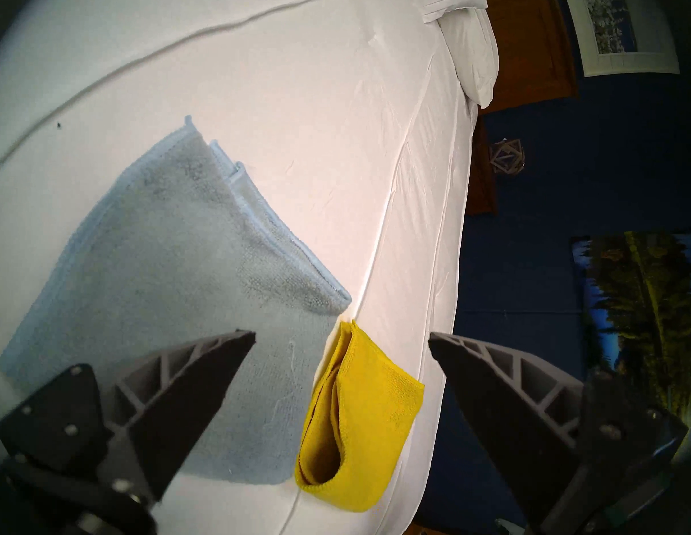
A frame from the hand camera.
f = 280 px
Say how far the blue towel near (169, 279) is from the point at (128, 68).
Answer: ~10.4 centimetres
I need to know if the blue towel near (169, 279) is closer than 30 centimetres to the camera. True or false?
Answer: true
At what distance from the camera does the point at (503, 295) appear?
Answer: ~140.8 centimetres
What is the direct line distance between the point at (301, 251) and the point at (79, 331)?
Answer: ~11.8 centimetres
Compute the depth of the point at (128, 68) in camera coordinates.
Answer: ~10.4 centimetres
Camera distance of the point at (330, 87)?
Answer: ~27.6 centimetres
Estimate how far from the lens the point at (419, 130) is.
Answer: ~52.7 centimetres
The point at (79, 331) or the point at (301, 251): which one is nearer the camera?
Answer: the point at (79, 331)
